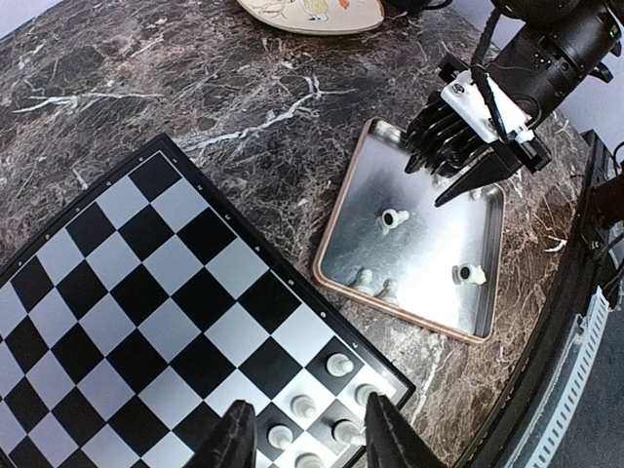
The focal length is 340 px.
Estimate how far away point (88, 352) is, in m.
0.183
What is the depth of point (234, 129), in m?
0.281
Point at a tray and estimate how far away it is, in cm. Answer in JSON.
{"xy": [419, 253], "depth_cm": 27.8}
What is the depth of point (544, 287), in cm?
30.3
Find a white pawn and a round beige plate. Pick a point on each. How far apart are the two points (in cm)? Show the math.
White pawn: pixel (338, 366), depth: about 21.3 cm
Round beige plate: pixel (304, 17), depth: about 34.0 cm
Offset across the image: about 34.7 cm
Depth offset = 34.0 - 21.3 = 12.7 cm
Distance = sqrt(offset across the image^2 + depth offset^2) = sqrt(34.7^2 + 12.7^2) = 37.0 cm
